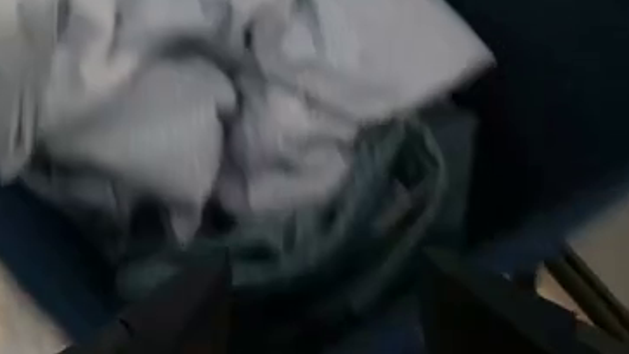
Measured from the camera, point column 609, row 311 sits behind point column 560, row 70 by 6.7 in.
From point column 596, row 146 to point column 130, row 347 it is 11.5 in.
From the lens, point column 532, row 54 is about 12.6 in away.
